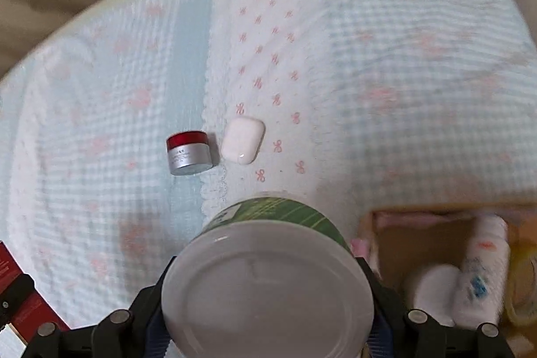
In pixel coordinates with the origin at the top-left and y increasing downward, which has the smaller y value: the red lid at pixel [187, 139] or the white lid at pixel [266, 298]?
the red lid

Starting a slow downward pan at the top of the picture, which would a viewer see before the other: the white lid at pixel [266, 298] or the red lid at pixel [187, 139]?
the red lid

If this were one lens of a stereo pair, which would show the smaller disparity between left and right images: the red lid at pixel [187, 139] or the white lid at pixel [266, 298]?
the red lid

